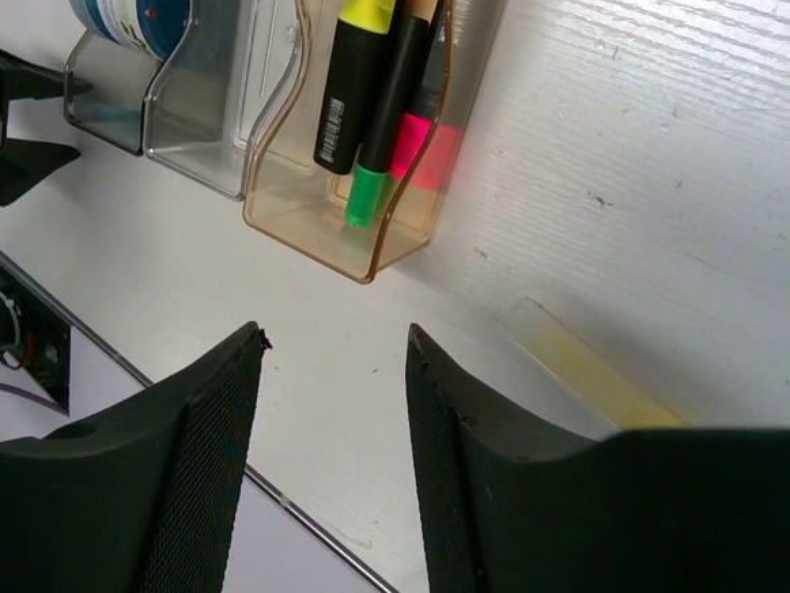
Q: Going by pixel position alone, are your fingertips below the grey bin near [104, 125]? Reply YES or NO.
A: YES.
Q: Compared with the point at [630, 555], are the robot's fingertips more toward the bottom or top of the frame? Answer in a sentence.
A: The robot's fingertips are closer to the top edge than the point at [630, 555].
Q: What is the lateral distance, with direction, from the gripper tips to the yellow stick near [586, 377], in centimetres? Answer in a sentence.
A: Lining my fingers up with the yellow stick near [586, 377] takes a sideways move of 11.6 cm to the right.
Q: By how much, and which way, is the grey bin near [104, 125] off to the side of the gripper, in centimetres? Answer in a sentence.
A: The left/right gap between the gripper fingers and the grey bin near [104, 125] measures 15.2 cm to the left.
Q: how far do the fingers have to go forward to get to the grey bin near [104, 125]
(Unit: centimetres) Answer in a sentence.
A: In the pointing direction, the distance still to close between the jaws and the grey bin near [104, 125] is 19.8 cm.
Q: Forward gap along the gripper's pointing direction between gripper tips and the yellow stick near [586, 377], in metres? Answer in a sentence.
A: The remaining forward travel before the fingers are even with the yellow stick near [586, 377] is 0.040 m.
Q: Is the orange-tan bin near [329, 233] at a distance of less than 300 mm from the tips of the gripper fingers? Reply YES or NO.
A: YES
